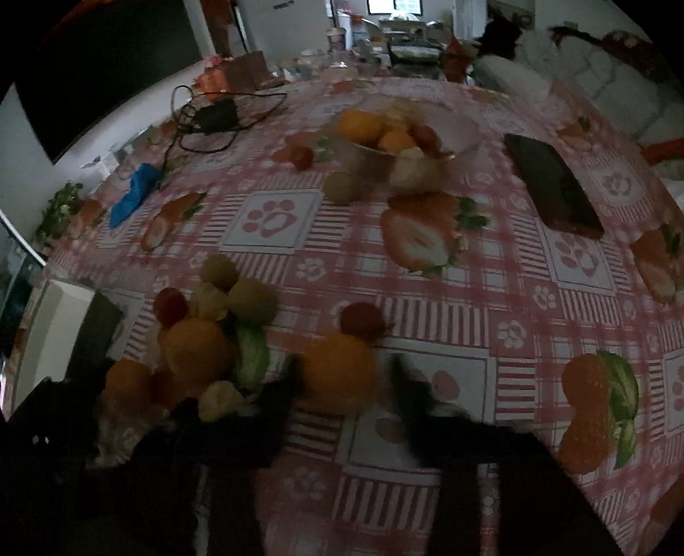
> How far is the point at (554, 330) from where the picture was taken (inches)? Roughly is fine.
Roughly 5 inches.
> Compute the norm of the vector from the point at (160, 385) to the point at (554, 330). Answer in inches. Roughly is fine.
Roughly 10 inches.
> Please estimate how far the point at (231, 277) lies from the point at (348, 385). Answer in inches. Roughly is fine.
Roughly 4 inches.
> the point at (231, 277) further than 3 inches from cam
Yes.
> From where this photo was taken, how far away is the point at (160, 385) (inches)? Roughly is fine.
Roughly 5 inches.
> Between the point at (348, 385) and the point at (356, 288), which is at greater depth?
The point at (356, 288).
> which one closer to camera, the point at (160, 397) or the point at (421, 510)?
The point at (421, 510).
